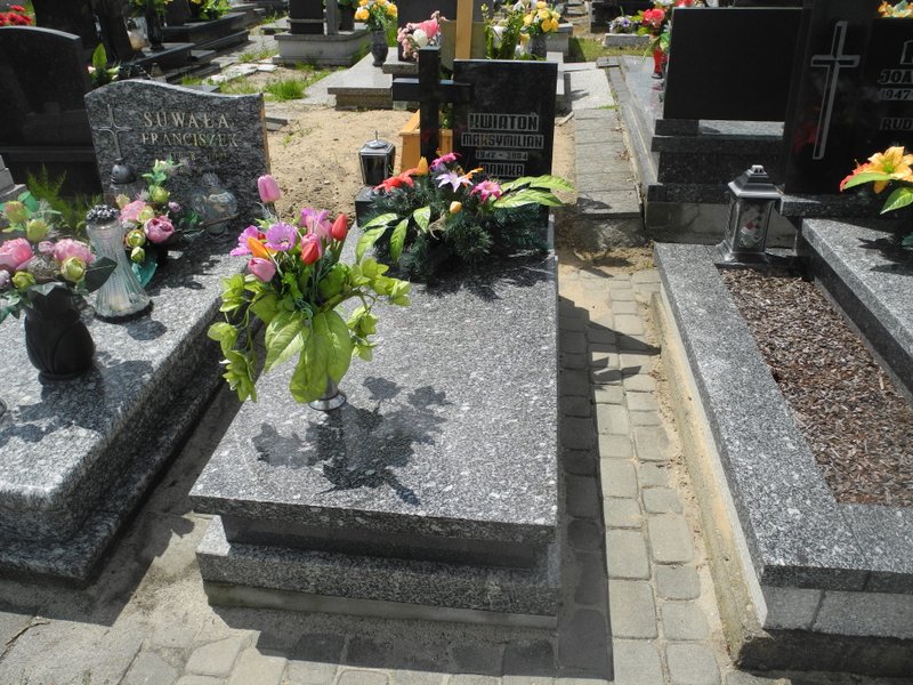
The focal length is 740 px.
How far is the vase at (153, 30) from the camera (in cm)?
670.0
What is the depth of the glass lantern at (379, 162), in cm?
321.6
